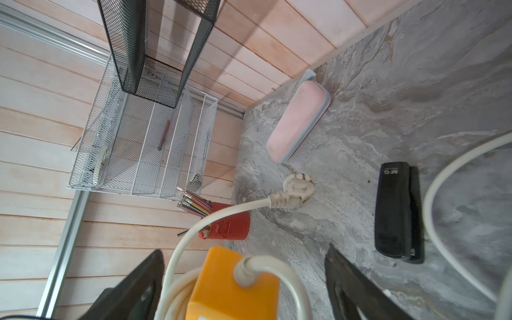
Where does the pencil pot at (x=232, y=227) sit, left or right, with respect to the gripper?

left

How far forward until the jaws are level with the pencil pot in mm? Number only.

285

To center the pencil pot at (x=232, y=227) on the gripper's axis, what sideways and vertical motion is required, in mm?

40 left / 278 down

